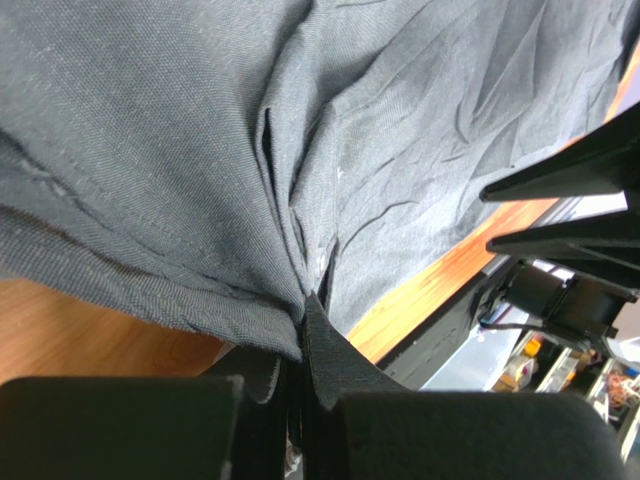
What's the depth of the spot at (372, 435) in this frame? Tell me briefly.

Its depth is about 1.2 inches.

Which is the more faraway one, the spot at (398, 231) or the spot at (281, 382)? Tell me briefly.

I'd go with the spot at (398, 231).

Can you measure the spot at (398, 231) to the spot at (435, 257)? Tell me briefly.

roughly 3.0 inches

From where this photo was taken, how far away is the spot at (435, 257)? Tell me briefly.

The spot at (435, 257) sits about 14.1 inches away.

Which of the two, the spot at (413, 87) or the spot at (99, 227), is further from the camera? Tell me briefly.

Probably the spot at (413, 87).

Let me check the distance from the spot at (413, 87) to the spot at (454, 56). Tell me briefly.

~1.4 inches

